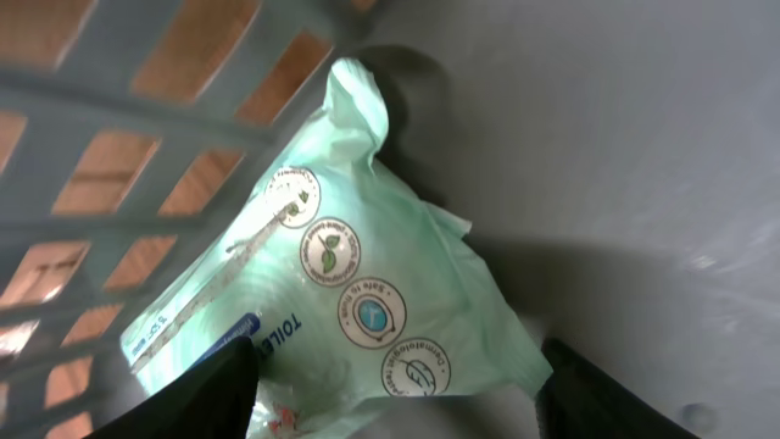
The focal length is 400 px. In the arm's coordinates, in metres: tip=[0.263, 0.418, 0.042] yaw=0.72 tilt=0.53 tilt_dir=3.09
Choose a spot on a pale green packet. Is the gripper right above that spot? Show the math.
Pale green packet: pixel (356, 290)
Going straight down, the gripper lands at: (387, 361)
Offset right in the image ~ -0.002 m
Offset up in the image ~ 0.020 m
Image right, in the arm's axes = (cos(yaw), sin(yaw)) = (cos(0.72), sin(0.72)) = (0.752, 0.659)
Image up, in the arm's axes = (-sin(yaw), cos(yaw)) = (-0.659, 0.752)
Move = offset right * image right + offset up * image up = -0.002 * (0.752, 0.659) + 0.020 * (-0.659, 0.752) = (-0.015, 0.014) m
Target = tip + move = (0.263, 0.418) + (-0.015, 0.014) = (0.248, 0.432) m
Distance to move = sqrt((-0.015)**2 + 0.014**2) = 0.021 m
Lined up (within 0.02 m)? 0.021 >= 0.02, so no
